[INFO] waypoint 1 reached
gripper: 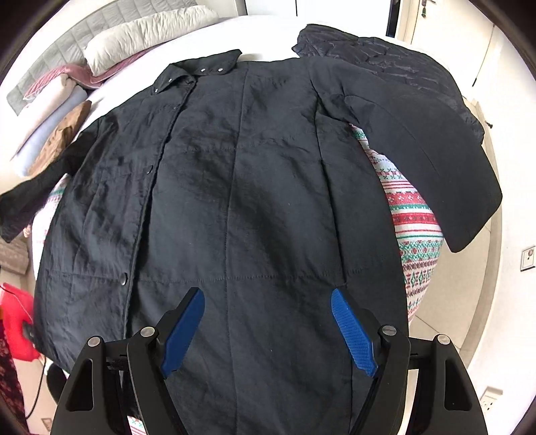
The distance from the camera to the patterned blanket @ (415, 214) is 7.8 inches.
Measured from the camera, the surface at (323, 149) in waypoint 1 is 8.7 inches away.
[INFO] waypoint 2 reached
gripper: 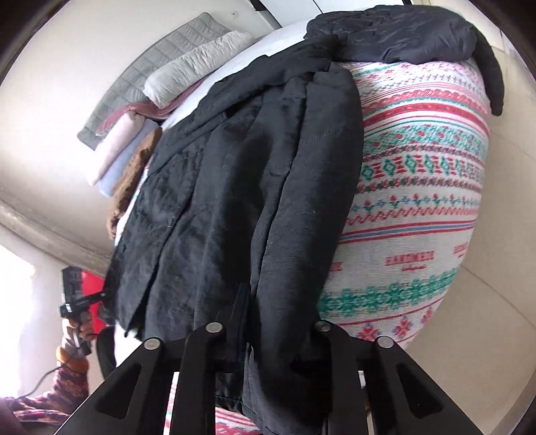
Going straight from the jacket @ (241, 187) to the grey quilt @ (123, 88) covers 80.3 inches.
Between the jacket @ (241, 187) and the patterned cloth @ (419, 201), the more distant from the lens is the jacket.
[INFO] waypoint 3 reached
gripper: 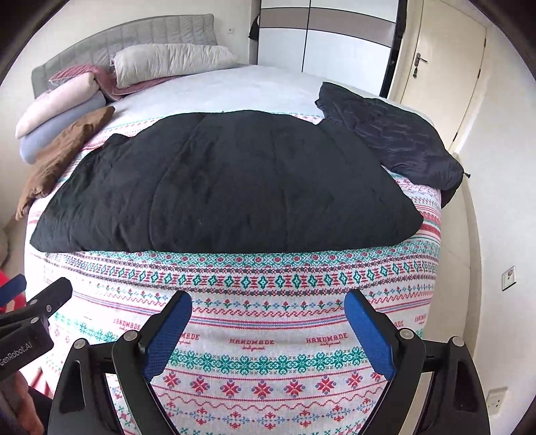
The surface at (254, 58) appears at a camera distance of 75.3 inches.
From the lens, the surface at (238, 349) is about 6.7 inches away.
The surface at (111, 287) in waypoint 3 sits 7.7 inches from the camera.
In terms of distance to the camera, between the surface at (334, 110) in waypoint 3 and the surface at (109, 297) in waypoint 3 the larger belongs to the surface at (334, 110) in waypoint 3.
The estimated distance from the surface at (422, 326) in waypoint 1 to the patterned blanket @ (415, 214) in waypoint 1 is 25.5 inches.
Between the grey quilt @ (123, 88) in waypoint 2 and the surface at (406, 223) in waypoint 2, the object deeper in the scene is the grey quilt @ (123, 88) in waypoint 2.
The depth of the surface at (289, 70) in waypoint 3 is 46.8 inches.
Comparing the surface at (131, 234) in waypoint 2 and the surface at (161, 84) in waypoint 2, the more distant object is the surface at (161, 84) in waypoint 2.
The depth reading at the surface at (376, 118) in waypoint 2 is 6.4 inches.
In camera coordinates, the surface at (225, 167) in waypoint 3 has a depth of 10.0 inches.
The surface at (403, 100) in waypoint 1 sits 8.3 inches from the camera.
